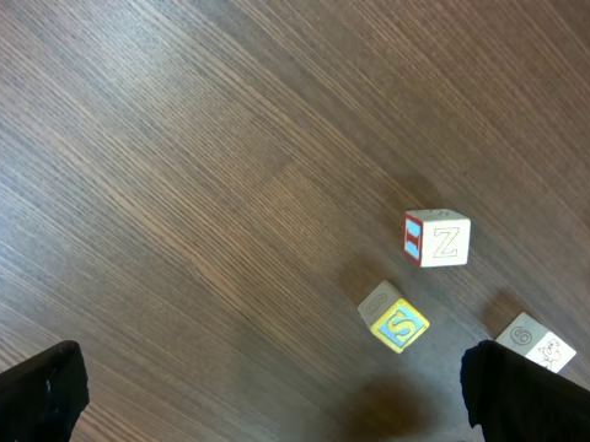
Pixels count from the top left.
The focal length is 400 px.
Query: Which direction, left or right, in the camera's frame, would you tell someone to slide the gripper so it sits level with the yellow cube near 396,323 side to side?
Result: Right.
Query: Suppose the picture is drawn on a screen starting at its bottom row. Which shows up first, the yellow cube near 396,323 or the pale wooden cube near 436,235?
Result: The yellow cube.
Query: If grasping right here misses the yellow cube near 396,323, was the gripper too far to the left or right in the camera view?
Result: Left.
